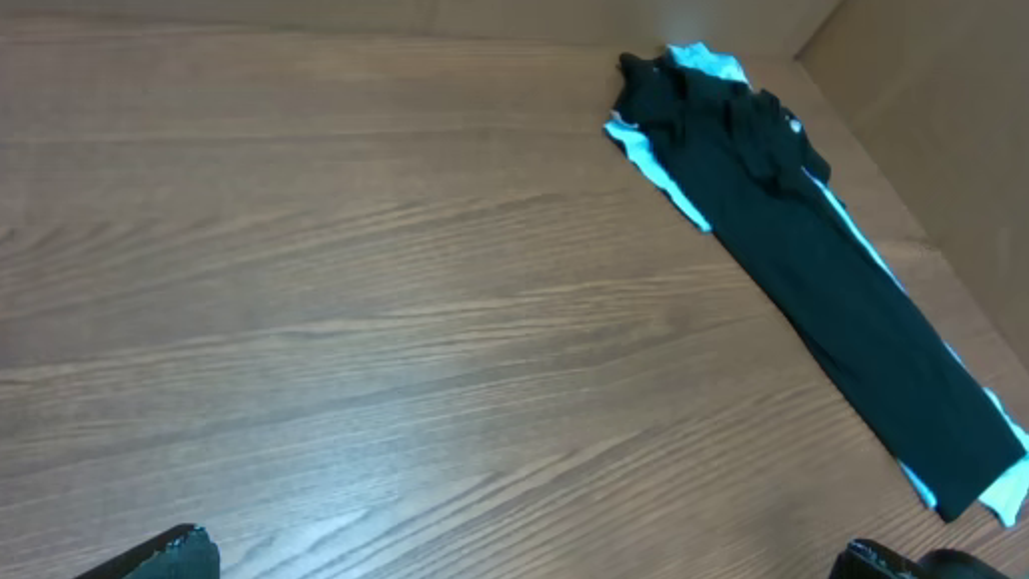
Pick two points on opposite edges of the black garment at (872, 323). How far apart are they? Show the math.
True size ~ 64.3 cm
Endpoints: (661, 58), (996, 478)
Apparent size = sqrt((996 - 661)**2 + (478 - 58)**2) = 537 px
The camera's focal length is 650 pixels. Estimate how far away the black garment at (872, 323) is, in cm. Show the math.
Distance from the camera = focal length * true size / apparent size = 650 * 64.3 / 537 = 77.8 cm
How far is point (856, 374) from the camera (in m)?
0.747
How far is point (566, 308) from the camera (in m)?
0.648
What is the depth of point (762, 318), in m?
0.744
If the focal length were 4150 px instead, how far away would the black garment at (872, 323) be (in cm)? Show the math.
Distance from the camera = focal length * true size / apparent size = 4150 * 64.3 / 537 = 496.9 cm
